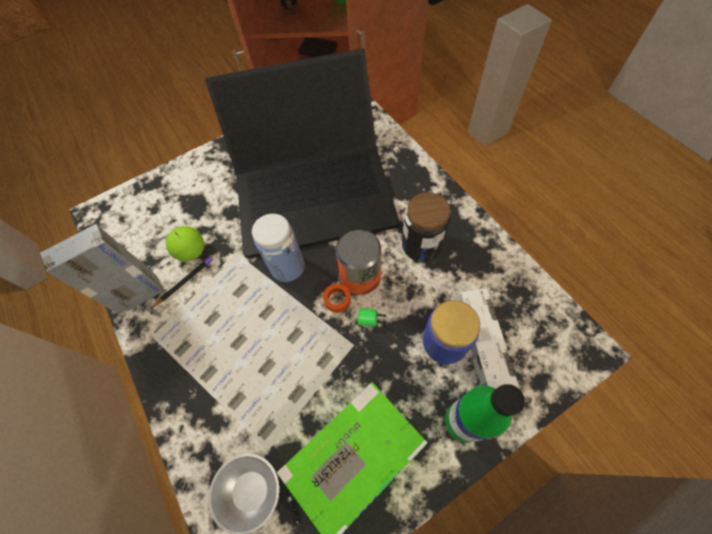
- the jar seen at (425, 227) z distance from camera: 0.625 m
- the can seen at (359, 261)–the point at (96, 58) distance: 2.473 m
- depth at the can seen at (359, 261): 0.613 m
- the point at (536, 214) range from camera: 1.594 m
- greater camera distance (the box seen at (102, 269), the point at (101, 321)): the point at (101, 321)
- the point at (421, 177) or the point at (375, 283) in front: the point at (375, 283)
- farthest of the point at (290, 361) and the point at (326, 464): the point at (290, 361)
